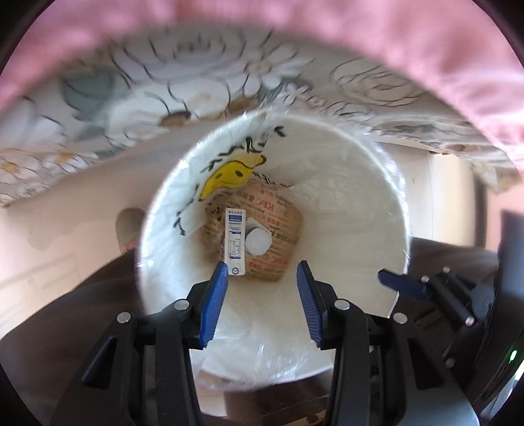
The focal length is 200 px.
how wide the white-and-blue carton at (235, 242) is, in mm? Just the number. 39
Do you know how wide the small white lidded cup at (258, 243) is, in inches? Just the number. 1.8
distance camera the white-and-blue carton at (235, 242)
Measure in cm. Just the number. 35.3
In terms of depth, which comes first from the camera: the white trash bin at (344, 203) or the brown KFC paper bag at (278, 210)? white trash bin
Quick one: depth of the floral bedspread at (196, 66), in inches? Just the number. 2.9
